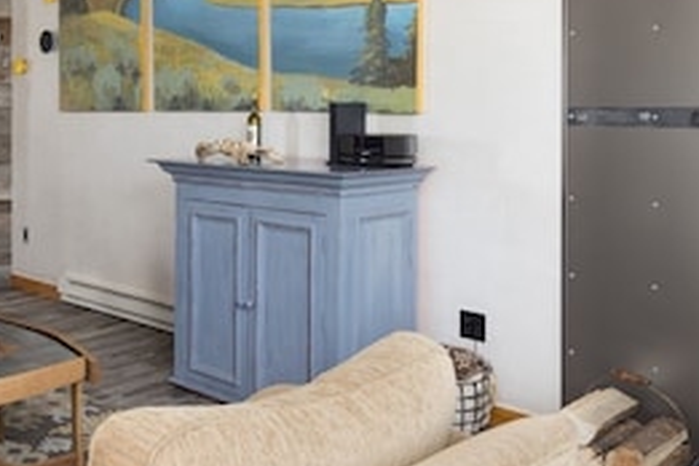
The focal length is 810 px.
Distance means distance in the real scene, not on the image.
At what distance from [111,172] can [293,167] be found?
203 centimetres

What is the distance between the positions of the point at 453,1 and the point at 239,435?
2624mm

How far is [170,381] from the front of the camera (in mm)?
3981

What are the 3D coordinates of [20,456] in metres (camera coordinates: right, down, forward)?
(-1.22, 0.82, 2.99)

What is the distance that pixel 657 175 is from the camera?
3189 millimetres

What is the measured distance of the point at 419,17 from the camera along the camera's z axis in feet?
11.6

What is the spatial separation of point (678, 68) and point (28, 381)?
2473mm

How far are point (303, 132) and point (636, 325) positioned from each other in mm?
1656

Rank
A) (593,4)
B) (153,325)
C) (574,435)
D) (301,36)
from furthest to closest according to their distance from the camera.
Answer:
(153,325) > (301,36) > (593,4) > (574,435)

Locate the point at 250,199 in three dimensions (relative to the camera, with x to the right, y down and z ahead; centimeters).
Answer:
(-43, -15, 347)

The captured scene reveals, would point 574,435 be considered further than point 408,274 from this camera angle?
No

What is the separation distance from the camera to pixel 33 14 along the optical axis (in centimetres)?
536

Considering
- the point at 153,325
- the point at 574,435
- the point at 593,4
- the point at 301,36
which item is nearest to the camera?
the point at 574,435

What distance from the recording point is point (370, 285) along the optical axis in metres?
3.42

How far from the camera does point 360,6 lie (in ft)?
12.2

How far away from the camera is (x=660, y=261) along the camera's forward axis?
127 inches

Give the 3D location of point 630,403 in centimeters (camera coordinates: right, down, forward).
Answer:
(96, 57, 325)

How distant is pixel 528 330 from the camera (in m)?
3.51

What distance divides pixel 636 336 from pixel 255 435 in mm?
2358

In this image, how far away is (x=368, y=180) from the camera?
3.26 metres

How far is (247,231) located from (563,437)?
6.82 feet

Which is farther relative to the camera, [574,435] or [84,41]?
[84,41]

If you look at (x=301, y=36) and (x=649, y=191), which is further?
(x=301, y=36)
